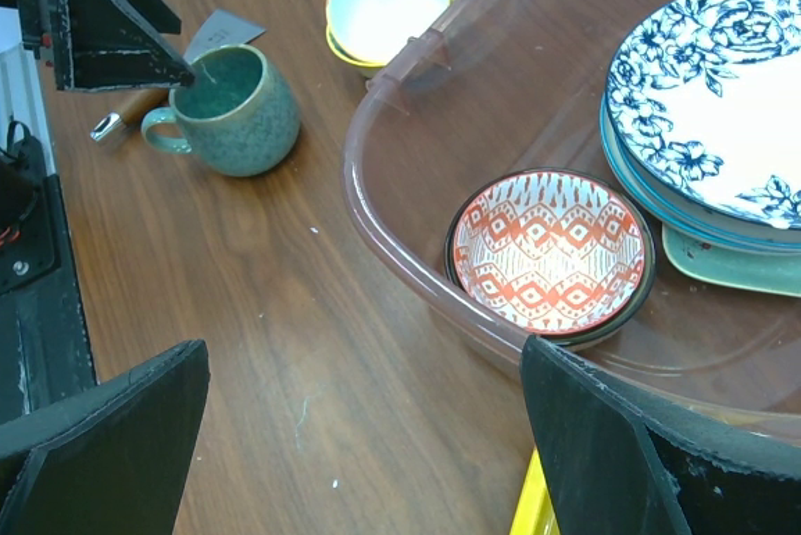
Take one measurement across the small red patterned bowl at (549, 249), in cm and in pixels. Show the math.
Actual span ~ 11.8 cm
Edges: (472, 198), (629, 299)
Apparent span = sqrt((629 - 472)**2 + (299 - 198)**2) = 187 px
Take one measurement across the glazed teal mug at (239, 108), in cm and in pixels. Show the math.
Actual span ~ 10.2 cm
Edges: (198, 155), (275, 67)
Apparent span = sqrt((275 - 198)**2 + (155 - 67)**2) = 117 px
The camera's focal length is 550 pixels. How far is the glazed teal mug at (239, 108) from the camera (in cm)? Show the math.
Distance = focal length * actual span / apparent span = 550 * 10.2 / 117 = 47.9 cm
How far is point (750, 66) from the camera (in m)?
0.369
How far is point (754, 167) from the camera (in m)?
0.334
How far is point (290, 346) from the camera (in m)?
0.439
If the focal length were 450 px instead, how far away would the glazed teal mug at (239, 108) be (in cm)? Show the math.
Distance = focal length * actual span / apparent span = 450 * 10.2 / 117 = 39.2 cm
